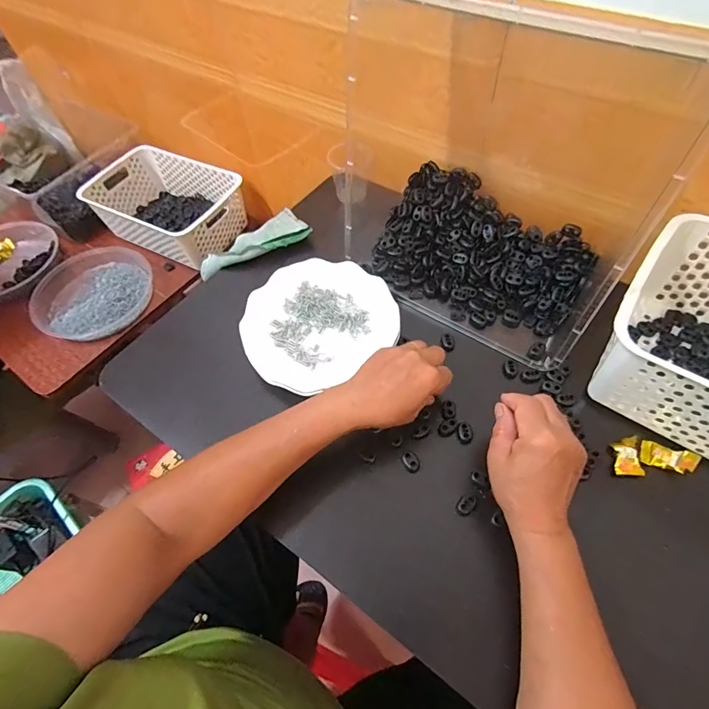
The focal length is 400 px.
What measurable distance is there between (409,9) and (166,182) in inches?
31.89

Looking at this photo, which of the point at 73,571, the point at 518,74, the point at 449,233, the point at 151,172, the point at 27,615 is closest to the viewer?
the point at 27,615

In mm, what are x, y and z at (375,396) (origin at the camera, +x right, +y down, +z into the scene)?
(20, 39, 369)

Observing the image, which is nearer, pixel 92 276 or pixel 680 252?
pixel 680 252

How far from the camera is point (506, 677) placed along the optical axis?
32.0cm

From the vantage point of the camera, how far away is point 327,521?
39.4 centimetres

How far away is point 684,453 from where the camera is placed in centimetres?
38.7

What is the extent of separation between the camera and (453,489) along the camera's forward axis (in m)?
0.401

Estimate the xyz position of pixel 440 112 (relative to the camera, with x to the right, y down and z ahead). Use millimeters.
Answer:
(111, -307, 528)

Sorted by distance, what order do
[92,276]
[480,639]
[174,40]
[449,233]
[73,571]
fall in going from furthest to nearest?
[92,276]
[174,40]
[449,233]
[480,639]
[73,571]

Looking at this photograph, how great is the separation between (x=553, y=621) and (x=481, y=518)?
10.8cm

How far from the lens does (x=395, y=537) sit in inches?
15.45

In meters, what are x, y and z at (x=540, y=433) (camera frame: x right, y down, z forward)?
(0.146, 0.063, 0.310)

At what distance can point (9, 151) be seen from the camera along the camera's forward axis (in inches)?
49.54

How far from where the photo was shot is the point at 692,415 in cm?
35.2

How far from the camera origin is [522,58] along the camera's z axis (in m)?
0.436

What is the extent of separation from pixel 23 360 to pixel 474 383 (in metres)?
0.870

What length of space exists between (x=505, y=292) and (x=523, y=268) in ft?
0.122

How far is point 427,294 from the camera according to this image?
0.527 meters

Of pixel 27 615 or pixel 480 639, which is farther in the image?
pixel 480 639

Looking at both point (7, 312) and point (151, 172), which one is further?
point (151, 172)

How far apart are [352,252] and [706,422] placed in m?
0.526

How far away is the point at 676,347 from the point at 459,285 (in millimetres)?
254
